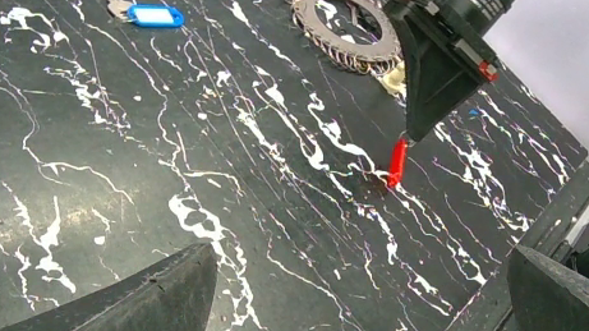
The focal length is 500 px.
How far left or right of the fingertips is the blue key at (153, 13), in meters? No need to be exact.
Roughly 0.18 meters to the left.
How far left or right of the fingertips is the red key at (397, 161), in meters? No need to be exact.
Roughly 0.03 meters to the right.
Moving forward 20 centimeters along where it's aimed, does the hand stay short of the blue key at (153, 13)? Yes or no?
Yes.
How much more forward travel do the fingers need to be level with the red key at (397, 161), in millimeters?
I'd say 251 millimeters.
